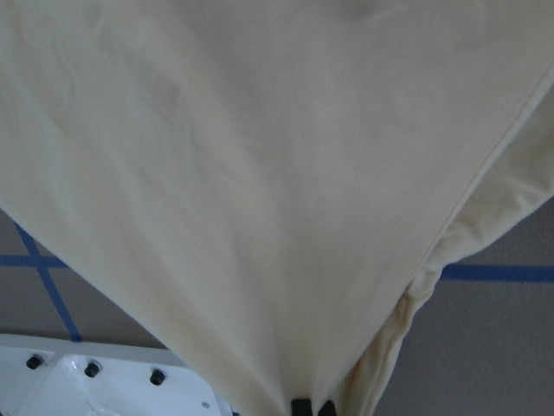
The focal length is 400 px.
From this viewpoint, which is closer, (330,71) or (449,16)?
(449,16)

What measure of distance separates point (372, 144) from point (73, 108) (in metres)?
0.165

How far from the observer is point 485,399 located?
0.267 m

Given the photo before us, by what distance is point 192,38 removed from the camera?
0.613ft

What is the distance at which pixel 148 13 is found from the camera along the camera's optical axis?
18.6 centimetres

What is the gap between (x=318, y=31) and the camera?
0.570 ft

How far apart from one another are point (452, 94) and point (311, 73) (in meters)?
0.062

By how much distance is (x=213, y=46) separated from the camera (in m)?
0.186

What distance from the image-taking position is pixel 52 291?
32.6cm

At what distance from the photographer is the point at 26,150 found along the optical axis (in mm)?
245

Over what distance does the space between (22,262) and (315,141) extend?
0.856 feet

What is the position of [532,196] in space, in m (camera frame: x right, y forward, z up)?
(0.117, 0.183, 0.005)

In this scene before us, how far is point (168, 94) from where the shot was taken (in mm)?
202

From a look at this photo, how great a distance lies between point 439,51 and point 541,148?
0.062m

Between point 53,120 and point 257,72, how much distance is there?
0.129 metres

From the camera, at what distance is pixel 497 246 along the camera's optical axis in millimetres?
206

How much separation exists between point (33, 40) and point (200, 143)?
0.103 meters

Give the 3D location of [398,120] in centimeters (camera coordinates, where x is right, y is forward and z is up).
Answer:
(5.5, 18.4, 4.0)

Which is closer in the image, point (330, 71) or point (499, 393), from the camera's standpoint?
point (330, 71)

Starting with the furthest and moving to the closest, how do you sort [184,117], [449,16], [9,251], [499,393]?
[9,251] → [499,393] → [184,117] → [449,16]

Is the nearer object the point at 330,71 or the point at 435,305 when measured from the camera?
the point at 330,71

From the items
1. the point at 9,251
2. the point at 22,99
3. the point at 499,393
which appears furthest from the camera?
the point at 9,251

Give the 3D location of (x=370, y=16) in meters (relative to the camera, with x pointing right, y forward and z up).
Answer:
(0.039, 0.167, 0.079)
